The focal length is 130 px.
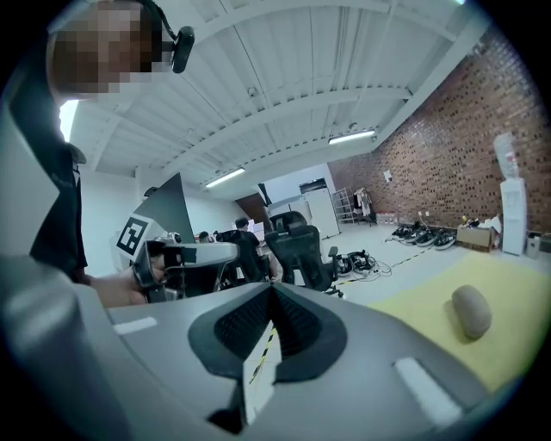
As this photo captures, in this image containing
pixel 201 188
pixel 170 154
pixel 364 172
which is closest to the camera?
pixel 170 154

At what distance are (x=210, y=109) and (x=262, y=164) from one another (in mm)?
2173

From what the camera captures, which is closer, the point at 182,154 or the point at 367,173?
the point at 182,154

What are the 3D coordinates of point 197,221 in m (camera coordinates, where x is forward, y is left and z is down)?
(3.296, 2.121, 0.081)

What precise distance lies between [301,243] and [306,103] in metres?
2.166

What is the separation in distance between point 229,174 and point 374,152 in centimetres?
437.5

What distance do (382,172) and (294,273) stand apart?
13.843ft

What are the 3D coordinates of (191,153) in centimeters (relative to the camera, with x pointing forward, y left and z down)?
(215.5, 163.1, -129.1)

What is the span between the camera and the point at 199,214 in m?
3.427

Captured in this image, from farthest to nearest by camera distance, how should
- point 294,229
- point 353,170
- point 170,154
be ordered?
1. point 353,170
2. point 170,154
3. point 294,229

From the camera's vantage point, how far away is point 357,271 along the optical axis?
1708mm

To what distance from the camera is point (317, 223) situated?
459.4 cm

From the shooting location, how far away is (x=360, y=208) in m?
4.585

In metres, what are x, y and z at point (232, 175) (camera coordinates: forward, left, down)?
(3.000, 1.027, -1.068)

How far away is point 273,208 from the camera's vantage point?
194.73 inches

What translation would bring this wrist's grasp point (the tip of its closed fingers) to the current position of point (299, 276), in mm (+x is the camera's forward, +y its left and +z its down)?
(959, -226, 446)

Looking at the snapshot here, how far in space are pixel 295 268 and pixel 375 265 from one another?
1505mm

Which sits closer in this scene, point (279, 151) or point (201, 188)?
point (279, 151)

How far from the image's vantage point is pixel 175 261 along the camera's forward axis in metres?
0.162

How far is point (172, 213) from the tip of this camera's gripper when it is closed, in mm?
1272

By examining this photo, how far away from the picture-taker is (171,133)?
157.6 cm

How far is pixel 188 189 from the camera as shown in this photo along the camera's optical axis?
3238mm

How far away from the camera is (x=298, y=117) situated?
211.8cm

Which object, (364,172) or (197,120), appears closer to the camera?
(197,120)

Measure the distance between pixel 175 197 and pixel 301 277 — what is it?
4.293ft

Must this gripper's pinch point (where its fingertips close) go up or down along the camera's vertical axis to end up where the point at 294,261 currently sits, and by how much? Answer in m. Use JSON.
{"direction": "down", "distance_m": 0.323}

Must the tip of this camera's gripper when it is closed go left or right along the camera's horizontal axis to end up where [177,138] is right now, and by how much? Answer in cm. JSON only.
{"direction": "left", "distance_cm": 166.9}
